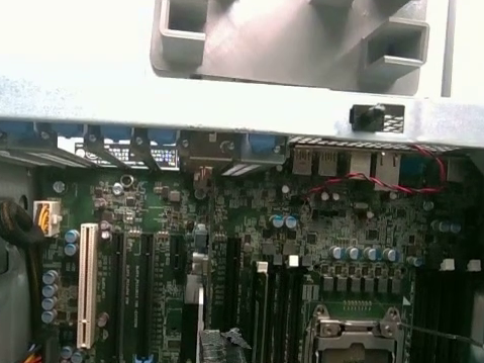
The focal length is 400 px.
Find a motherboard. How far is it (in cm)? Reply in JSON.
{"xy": [294, 263], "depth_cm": 27.3}
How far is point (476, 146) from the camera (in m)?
0.141
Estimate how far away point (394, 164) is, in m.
0.262
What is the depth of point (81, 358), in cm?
28.0
